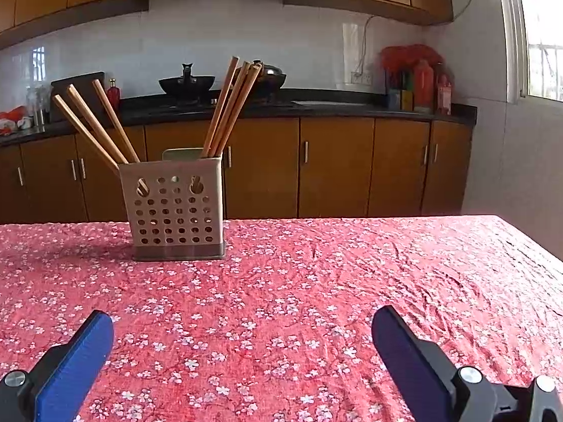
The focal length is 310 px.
What would you say the width of the perforated utensil holder is (meters)? -> 0.129
Give me the depth of the perforated utensil holder. In meters, please. -> 0.405
What's nearer the camera in this picture, the tapered wooden chopstick near (211,134) or the red floral cloth? -> red floral cloth
I want to know how far the perforated utensil holder near (174,222) is from the tapered wooden chopstick near (211,134). In meters, please. -> 0.129
